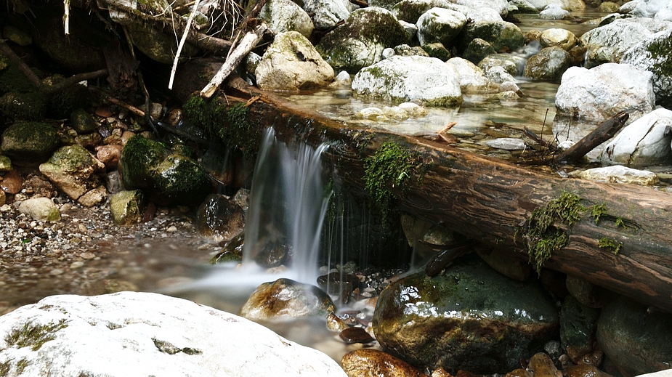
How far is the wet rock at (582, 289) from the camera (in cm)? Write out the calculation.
Endpoints: (565, 286), (604, 299)
True size ≈ 31.4 cm
Apparent size = √((604 − 565)² + (299 − 286)²) = 41 px
Focal length ≈ 480 px
Distance = focal length × true size / apparent size = 480 × 31.4 / 41 = 367.6 cm
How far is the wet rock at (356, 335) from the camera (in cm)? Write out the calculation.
Endpoints: (339, 336), (372, 336)
True size ≈ 30.7 cm
Apparent size = 372 − 339 = 33 px
Distance = focal length × true size / apparent size = 480 × 30.7 / 33 = 446.5 cm
